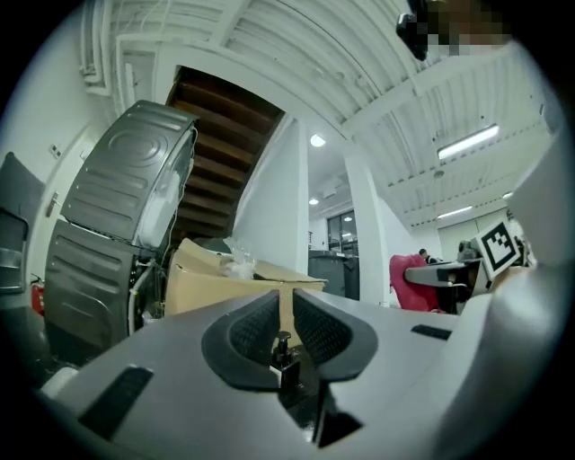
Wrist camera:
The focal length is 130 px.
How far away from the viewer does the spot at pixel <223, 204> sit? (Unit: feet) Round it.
6 ft
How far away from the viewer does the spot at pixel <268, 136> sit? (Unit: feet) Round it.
5 ft
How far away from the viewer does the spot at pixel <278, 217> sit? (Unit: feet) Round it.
4 ft
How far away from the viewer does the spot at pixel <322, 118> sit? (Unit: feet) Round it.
4 ft
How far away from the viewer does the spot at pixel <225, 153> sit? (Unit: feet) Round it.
5 ft
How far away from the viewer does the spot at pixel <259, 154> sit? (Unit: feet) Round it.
5 ft
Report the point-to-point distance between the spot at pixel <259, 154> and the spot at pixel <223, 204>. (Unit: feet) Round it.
3 ft
